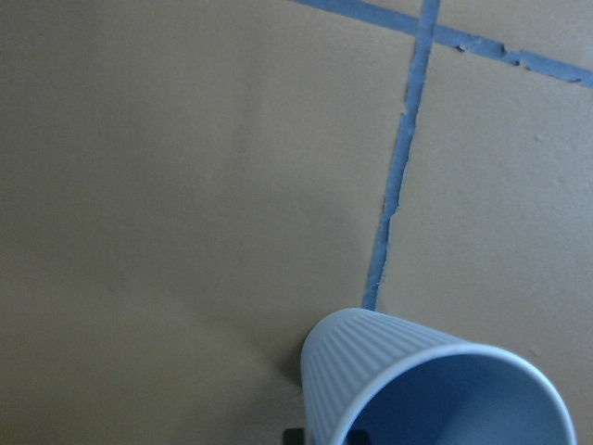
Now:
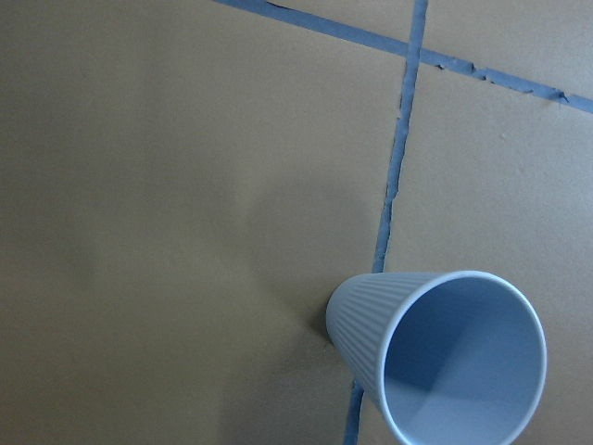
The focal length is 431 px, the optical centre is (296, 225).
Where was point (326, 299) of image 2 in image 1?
[302, 338]
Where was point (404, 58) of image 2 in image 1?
[413, 38]
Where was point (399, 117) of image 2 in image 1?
[404, 112]
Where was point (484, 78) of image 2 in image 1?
[517, 63]
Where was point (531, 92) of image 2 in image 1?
[578, 81]
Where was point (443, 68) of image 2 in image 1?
[463, 50]
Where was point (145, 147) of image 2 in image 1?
[77, 148]
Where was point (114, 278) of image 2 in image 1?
[37, 308]
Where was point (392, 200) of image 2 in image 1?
[390, 217]
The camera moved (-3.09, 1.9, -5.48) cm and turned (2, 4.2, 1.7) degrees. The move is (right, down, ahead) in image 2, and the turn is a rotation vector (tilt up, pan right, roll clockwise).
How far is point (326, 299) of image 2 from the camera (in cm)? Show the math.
Match in image 1: (302, 338)
Lens distortion: small
Corrected for the turn = (302, 338) rotated by (-2, -4.2, -1.7) degrees = (274, 355)
Parallax in y = 355 - 299 = 56 px
Pixels from centre = 355 - 225 = 130 px
Depth = (focal length × move down - pixels from centre × move ahead) / parallax = (431 × 1.9 - 130 × (-5.48)) / 56 = (818.9 - (-712.4)) / 56 = 1531.3 / 56 = 27.3 cm
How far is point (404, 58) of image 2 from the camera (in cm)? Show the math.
Match in image 1: (413, 38)
Lens distortion: small
Corrected for the turn = (413, 38) rotated by (-2, -4.2, -1.7) degrees = (373, 56)
Parallax in x = 373 - 404 = -31 px
Pixels from centre = 373 - 296 = 77 px
Depth = (focal length × move right - pixels from centre × move ahead) / parallax = (431 × (-3.09) - 77 × (-5.48)) / (-31) = (-1331.79 - (-421.96)) / (-31) = -909.83 / (-31) = 29.3 cm
